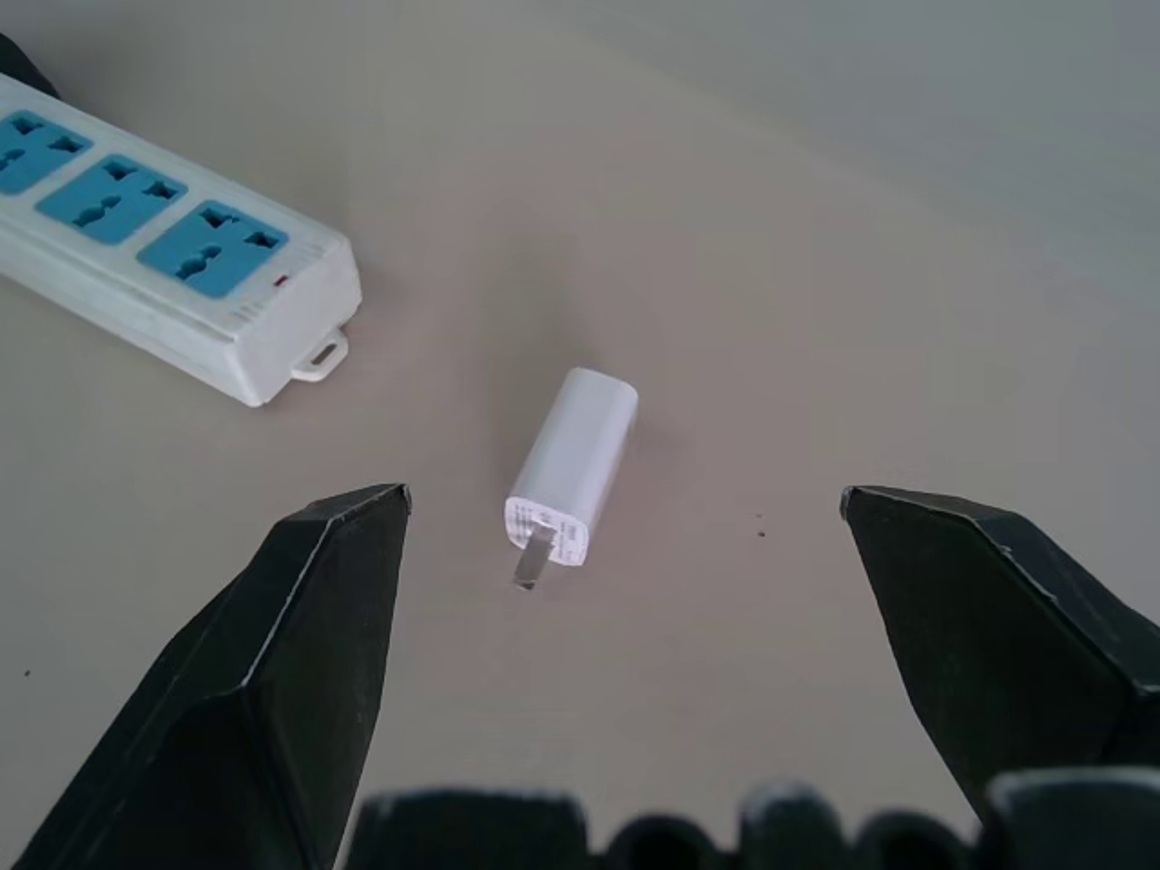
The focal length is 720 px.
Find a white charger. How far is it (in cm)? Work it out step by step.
Pixel: (557, 497)
Opposite edges: (526, 586), (601, 374)
Apparent span = sqrt((601 - 526)^2 + (586 - 374)^2) = 225 px
Physical span: about 6.4 cm
Depth = focal length * physical span / apparent span = 720 * 6.4 / 225 = 20.5 cm
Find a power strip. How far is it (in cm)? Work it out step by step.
Pixel: (200, 270)
Opposite edges: (115, 332), (197, 168)
Apparent span = sqrt((197 - 115)^2 + (332 - 168)^2) = 183 px
Physical span: about 5.7 cm
Depth = focal length * physical span / apparent span = 720 * 5.7 / 183 = 22.4 cm
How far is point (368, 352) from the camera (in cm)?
23.3
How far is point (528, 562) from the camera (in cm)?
19.6
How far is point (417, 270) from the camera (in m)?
0.251
